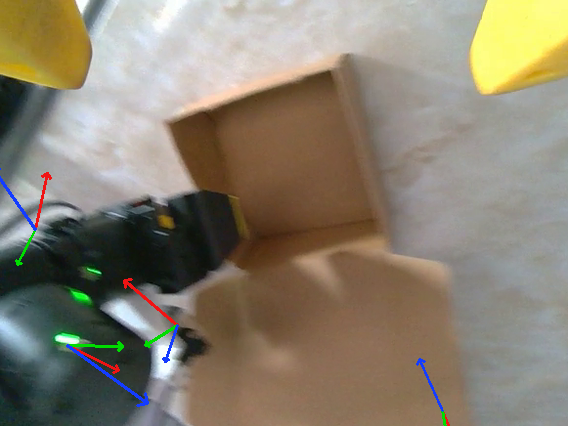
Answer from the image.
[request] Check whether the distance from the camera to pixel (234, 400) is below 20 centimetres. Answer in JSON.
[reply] {"estimate": false}
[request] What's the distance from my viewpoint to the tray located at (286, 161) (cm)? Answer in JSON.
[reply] {"estimate_cm": 35.7}
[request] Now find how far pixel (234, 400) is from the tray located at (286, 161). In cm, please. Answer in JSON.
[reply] {"estimate_cm": 21.3}
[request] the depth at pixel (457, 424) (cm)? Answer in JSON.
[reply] {"estimate_cm": 24.4}
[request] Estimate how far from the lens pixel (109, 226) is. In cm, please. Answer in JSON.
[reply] {"estimate_cm": 24.3}
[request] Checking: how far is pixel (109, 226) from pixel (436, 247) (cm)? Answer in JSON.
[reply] {"estimate_cm": 28.2}
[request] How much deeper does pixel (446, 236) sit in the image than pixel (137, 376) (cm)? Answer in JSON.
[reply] {"estimate_cm": 17.7}
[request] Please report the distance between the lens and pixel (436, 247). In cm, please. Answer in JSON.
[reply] {"estimate_cm": 36.2}
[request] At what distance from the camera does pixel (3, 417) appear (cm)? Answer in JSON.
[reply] {"estimate_cm": 14.0}
